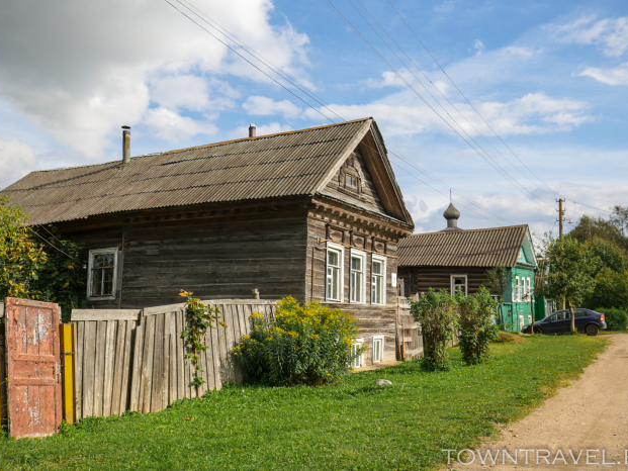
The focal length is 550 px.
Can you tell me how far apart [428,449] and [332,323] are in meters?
5.74

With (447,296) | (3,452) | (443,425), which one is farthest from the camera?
(447,296)

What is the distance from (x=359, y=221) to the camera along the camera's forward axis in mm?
16781

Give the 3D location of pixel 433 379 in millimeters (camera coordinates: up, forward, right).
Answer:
(-3168, 12075, 2623)

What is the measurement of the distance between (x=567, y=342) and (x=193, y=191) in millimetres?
16244

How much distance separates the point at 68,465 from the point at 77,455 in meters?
0.42

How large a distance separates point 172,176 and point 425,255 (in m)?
20.5

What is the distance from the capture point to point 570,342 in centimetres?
2244

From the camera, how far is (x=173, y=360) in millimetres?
9507

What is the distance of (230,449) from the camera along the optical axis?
6.51 meters

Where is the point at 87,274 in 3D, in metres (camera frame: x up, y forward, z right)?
(-1.25, 17.49, -7.26)

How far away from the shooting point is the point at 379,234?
18399 mm

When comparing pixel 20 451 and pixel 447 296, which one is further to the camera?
pixel 447 296

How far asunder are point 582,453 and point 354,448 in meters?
2.64

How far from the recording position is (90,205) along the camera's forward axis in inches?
709

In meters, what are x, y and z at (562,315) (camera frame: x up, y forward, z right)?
(-4.32, 29.61, 13.38)

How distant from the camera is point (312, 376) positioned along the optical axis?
37.8ft

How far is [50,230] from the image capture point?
18.0 meters

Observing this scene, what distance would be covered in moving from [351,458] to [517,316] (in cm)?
3001

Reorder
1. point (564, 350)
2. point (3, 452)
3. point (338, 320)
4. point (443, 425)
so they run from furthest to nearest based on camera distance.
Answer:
point (564, 350) → point (338, 320) → point (443, 425) → point (3, 452)

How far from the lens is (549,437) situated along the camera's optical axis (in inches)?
278

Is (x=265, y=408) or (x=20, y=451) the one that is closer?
(x=20, y=451)

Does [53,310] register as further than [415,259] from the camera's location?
No
